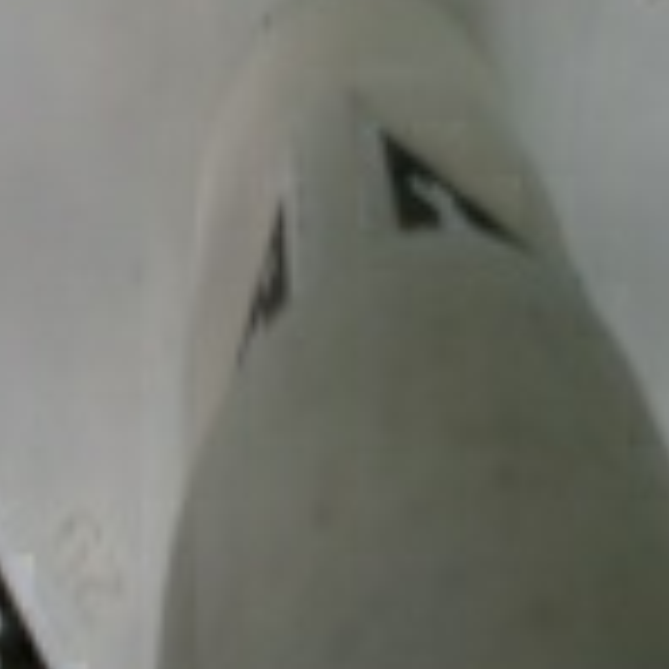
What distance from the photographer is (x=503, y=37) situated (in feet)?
0.427

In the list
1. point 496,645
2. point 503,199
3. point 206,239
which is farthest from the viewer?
point 206,239

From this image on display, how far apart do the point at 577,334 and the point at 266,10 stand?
0.208 ft

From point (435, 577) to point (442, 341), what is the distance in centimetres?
1.6

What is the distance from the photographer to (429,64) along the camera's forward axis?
0.380ft

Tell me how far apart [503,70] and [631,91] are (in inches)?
0.65

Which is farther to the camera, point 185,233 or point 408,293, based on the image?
point 185,233

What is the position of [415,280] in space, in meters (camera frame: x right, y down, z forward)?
(0.006, -0.002, 0.074)

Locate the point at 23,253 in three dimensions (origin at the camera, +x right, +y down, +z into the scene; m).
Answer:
(-0.038, -0.006, 0.132)

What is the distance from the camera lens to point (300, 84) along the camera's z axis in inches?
4.47

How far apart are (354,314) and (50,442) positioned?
0.075 metres

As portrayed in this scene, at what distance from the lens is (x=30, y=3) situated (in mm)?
126

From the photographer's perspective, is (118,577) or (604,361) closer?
(604,361)

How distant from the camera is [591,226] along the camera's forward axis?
13.6 centimetres

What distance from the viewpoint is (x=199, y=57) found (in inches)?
5.05

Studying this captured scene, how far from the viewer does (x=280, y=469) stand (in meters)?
0.066

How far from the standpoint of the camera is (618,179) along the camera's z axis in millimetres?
135

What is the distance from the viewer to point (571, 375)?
0.224ft

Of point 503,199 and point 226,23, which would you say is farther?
point 226,23

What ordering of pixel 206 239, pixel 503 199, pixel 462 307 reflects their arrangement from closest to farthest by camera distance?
pixel 462 307 < pixel 503 199 < pixel 206 239

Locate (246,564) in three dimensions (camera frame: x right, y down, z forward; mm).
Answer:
(-5, 8, 63)

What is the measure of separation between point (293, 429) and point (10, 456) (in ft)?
0.261
